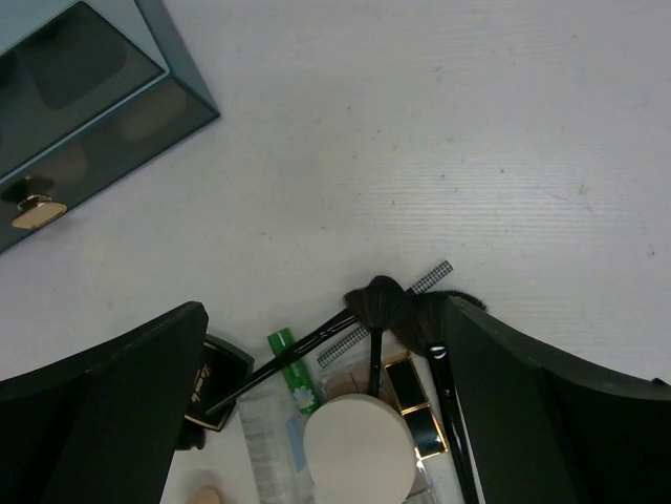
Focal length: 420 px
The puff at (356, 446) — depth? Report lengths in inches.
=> 12.3 inches.
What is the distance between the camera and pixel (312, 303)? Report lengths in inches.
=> 13.3 inches.
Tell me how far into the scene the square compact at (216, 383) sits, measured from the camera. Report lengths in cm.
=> 32.9 centimeters.
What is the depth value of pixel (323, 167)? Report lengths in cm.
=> 33.9 centimeters.
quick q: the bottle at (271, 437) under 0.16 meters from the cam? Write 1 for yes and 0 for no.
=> 0
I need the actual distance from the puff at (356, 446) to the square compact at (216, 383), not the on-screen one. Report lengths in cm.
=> 12.0 centimeters.
